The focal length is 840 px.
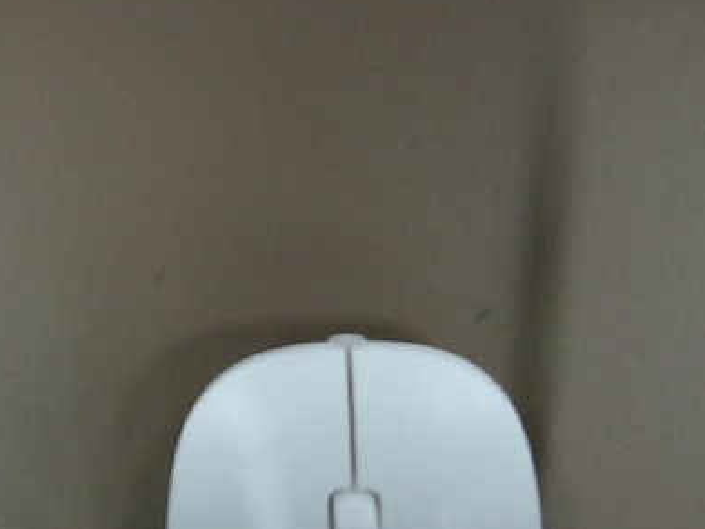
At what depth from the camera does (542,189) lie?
13.5cm

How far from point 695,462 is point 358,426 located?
0.062 metres

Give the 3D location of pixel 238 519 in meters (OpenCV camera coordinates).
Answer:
(-0.017, 0.039, 0.125)

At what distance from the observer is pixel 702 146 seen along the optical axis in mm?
135

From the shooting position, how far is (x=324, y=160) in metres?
0.132

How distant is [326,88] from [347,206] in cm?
1.8

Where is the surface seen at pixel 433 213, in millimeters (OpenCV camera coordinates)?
(13, -8, 135)

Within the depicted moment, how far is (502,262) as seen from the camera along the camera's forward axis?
0.450ft

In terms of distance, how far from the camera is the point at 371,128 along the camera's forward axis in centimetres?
13.1

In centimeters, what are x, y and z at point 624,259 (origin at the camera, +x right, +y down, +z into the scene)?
(4.3, -0.1, 13.8)

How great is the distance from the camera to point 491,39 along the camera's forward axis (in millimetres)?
130

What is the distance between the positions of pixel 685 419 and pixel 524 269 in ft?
0.127

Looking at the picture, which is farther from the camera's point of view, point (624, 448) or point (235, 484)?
point (624, 448)

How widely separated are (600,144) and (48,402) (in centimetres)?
9.9

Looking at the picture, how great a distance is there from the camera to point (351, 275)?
0.446 feet

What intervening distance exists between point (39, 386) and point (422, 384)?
0.064 m

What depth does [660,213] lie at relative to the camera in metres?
0.137

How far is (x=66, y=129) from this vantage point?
0.422 ft
